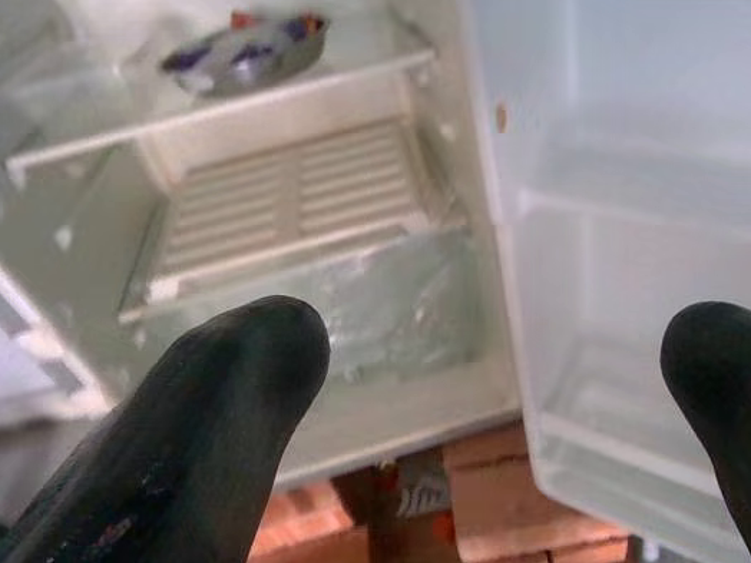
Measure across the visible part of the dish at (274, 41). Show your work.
Real size ≈ 14.4 cm
Edges: (173, 76), (330, 23)
Apparent size = sqrt((330 - 173)^2 + (76 - 23)^2) = 166 px
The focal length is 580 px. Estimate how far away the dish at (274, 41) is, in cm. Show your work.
Distance = focal length * real size / apparent size = 580 * 14.4 / 166 = 50.3 cm
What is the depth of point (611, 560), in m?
0.71
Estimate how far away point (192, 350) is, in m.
0.07
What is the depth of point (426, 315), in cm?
70.4
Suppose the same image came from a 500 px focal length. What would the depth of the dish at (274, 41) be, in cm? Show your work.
Distance = focal length * real size / apparent size = 500 * 14.4 / 166 = 43.4 cm
